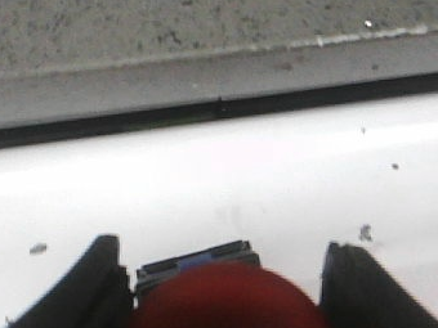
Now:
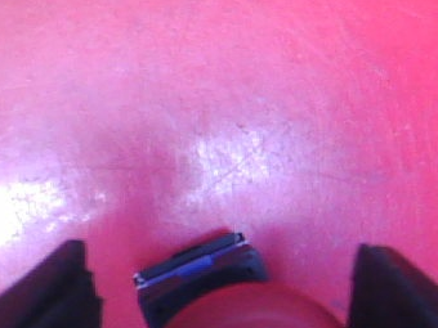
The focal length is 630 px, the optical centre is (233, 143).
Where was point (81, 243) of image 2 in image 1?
on the gripper
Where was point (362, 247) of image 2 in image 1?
on the gripper
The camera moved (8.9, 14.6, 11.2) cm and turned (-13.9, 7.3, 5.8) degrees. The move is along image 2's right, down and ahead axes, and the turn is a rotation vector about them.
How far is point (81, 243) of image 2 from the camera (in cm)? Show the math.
Match in image 1: it moves with the camera, so can't triangulate
Depth ~ 11.7 cm
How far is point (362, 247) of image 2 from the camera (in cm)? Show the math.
Match in image 1: it moves with the camera, so can't triangulate
Depth ~ 11.5 cm
